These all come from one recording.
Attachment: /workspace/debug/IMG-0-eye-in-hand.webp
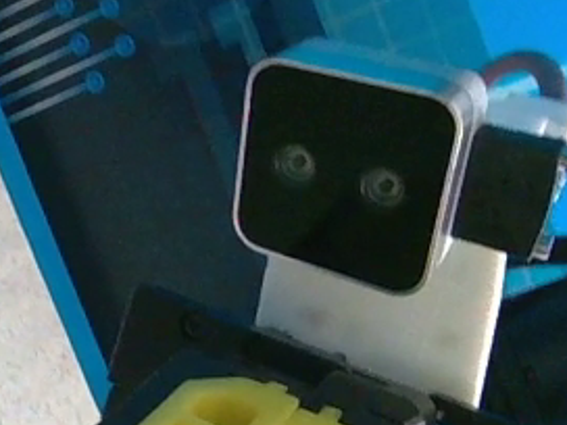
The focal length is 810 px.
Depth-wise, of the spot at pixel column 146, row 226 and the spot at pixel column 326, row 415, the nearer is the spot at pixel column 326, row 415.
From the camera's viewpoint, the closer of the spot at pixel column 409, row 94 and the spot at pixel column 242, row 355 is the spot at pixel column 409, row 94.
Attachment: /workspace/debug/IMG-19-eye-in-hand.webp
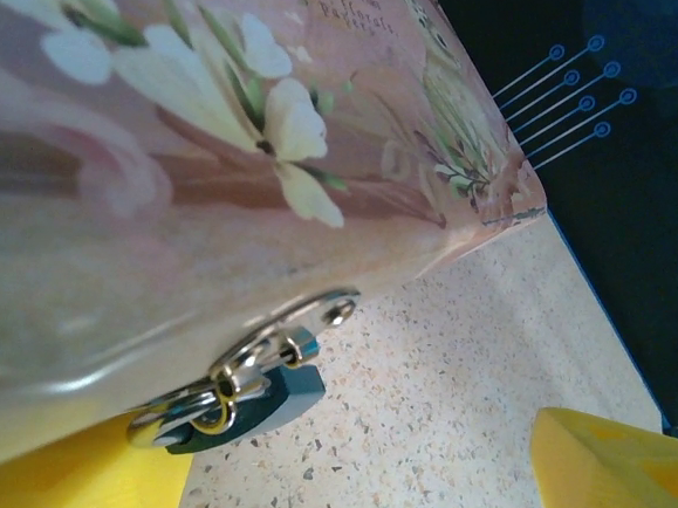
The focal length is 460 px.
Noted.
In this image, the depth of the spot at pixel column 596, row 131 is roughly 543 mm.
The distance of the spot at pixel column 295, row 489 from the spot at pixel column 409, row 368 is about 82 mm.
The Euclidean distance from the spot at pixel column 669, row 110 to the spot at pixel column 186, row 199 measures 609 mm.
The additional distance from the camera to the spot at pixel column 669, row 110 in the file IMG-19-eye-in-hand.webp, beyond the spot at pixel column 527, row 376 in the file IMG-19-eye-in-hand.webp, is 218 mm.
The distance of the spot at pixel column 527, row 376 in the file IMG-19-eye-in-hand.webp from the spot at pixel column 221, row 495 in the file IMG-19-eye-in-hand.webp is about 224 mm.
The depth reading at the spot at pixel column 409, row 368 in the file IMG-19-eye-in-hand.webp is 197 mm.
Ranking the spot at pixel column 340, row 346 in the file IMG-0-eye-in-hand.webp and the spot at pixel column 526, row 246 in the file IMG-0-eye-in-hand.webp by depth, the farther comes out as the spot at pixel column 340, row 346 in the file IMG-0-eye-in-hand.webp.
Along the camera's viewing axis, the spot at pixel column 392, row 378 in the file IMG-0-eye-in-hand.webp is 183 mm out.
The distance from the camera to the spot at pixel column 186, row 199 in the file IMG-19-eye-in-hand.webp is 59 mm.
